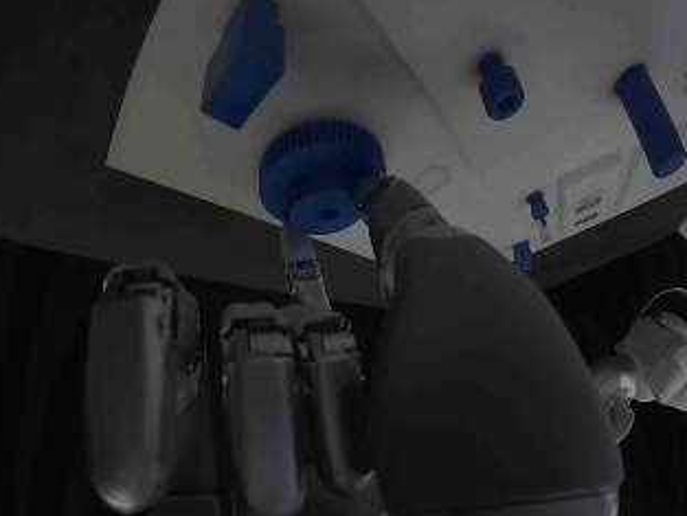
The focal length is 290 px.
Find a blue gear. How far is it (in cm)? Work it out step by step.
Pixel: (310, 176)
Opposite edges: (290, 223), (345, 123)
Size in the image = sqrt((345 - 290)**2 + (223 - 123)**2) = 114 px
Physical size ~ 4.4 cm
Distance = focal length * physical size / size in the image = 290 * 4.4 / 114 = 11.2 cm
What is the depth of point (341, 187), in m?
0.118
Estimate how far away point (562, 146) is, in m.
0.131
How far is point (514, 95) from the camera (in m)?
0.077
